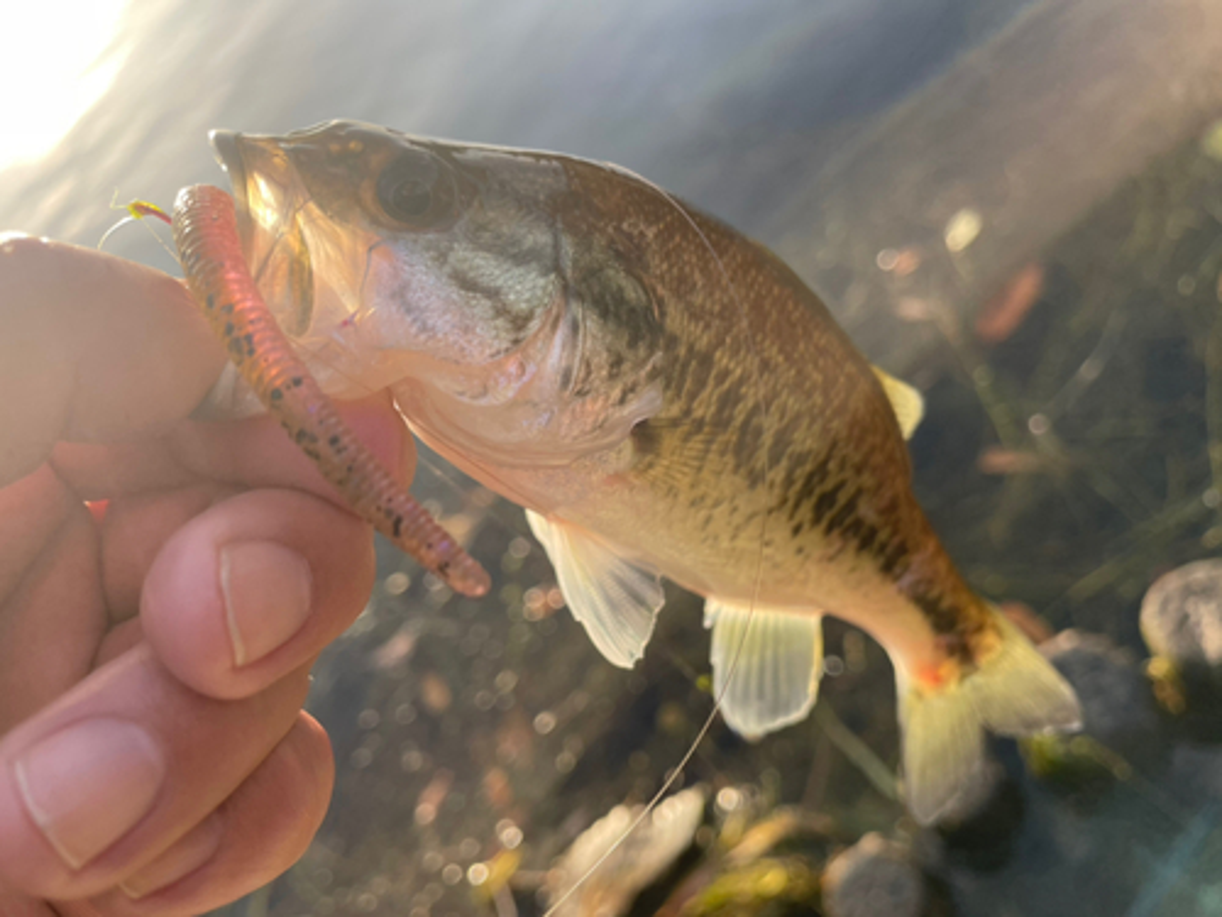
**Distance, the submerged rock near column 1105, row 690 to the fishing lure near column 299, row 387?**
306 millimetres.

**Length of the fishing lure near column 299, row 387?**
65 millimetres.

